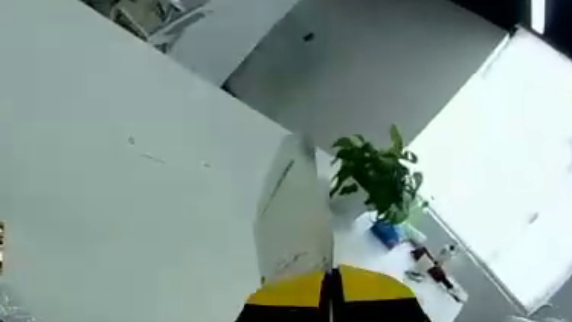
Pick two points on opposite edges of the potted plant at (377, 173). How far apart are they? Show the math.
Real size ≈ 36.5 cm
Edges: (338, 140), (413, 204)
Size in pixels = sqrt((413 - 338)^2 + (204 - 140)^2) = 99 px
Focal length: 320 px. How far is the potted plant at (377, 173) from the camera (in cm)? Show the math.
Depth = focal length * real size / size in pixels = 320 * 36.5 / 99 = 118.0 cm
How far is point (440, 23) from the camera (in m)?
3.000
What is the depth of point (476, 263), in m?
2.009
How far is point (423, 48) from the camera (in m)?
2.994
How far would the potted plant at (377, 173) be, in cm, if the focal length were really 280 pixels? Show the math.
Depth = focal length * real size / size in pixels = 280 * 36.5 / 99 = 103.2 cm
